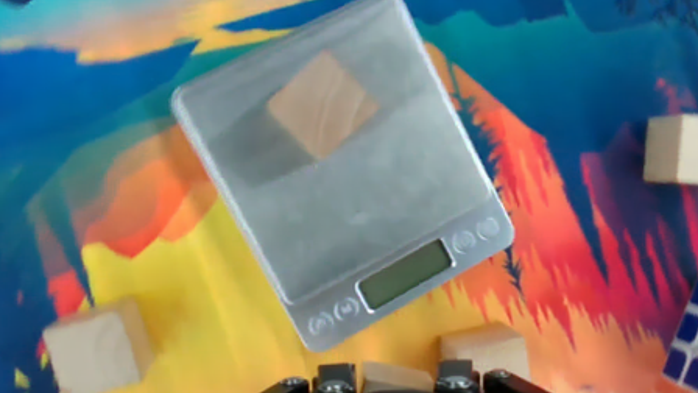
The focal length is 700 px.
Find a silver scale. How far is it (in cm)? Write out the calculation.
Pixel: (368, 222)
Edges: (280, 41), (410, 302)
Size in pixels = √((410 - 280)² + (302 - 41)²) = 292 px
Physical size ≈ 12.6 cm
Depth = focal length · physical size / size in pixels = 700 · 12.6 / 292 = 30.2 cm
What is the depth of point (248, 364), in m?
0.31
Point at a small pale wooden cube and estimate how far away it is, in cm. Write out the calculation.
Pixel: (98, 345)
Edges: (87, 310), (111, 389)
Size in pixels = √((111 - 87)² + (389 - 310)²) = 83 px
Physical size ≈ 3.2 cm
Depth = focal length · physical size / size in pixels = 700 · 3.2 / 83 = 27.0 cm
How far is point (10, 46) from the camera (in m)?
0.29
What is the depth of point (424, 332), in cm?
32.3
